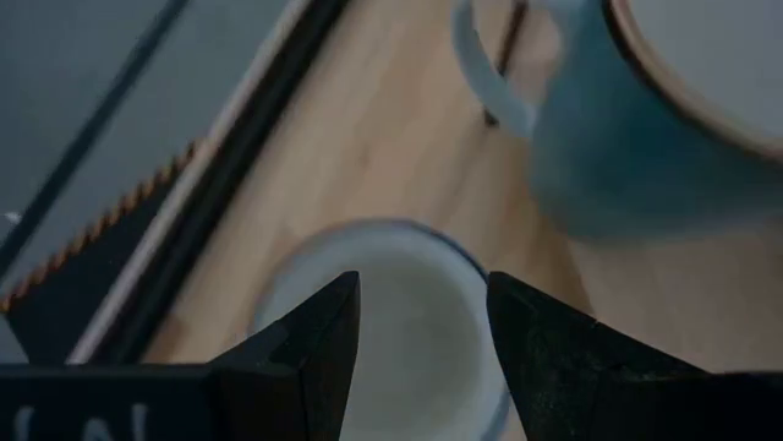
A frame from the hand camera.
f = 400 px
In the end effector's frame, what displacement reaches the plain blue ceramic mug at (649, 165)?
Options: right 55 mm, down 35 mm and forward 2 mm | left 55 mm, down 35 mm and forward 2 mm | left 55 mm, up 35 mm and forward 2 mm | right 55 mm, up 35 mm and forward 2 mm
right 55 mm, up 35 mm and forward 2 mm

